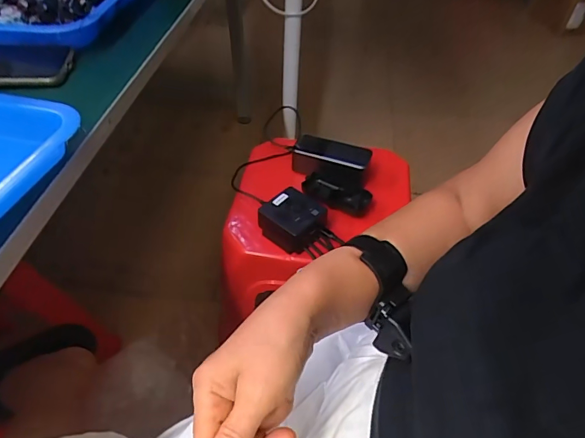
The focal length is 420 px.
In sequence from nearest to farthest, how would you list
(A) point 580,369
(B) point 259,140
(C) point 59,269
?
(A) point 580,369 → (C) point 59,269 → (B) point 259,140

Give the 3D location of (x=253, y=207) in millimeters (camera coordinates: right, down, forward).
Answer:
(-61, -18, 648)

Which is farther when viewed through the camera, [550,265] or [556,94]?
[556,94]

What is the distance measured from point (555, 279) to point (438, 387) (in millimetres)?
91

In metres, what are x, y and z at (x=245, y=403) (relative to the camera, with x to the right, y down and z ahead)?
(-0.029, 0.115, 0.258)

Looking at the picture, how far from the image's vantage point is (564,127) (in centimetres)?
26.6

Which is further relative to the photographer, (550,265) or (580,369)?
(550,265)

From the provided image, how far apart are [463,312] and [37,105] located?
370mm

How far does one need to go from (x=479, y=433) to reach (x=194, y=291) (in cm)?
98.2

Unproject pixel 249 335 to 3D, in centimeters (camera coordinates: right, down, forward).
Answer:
(-2.9, 7.8, 28.1)

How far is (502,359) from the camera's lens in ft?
0.731

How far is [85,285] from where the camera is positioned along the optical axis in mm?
1039

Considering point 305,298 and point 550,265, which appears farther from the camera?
point 305,298

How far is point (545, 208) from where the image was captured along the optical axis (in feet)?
0.872

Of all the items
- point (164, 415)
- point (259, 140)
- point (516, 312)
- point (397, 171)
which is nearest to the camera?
point (516, 312)

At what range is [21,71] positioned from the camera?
0.480m

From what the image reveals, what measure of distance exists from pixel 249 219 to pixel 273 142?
15.6cm

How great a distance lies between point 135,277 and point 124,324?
0.131m

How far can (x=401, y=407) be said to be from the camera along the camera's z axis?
288 millimetres

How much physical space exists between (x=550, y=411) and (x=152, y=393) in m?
0.795

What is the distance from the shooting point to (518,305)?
24.1cm

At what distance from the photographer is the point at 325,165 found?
0.674m

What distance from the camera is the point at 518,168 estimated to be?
32.4 cm
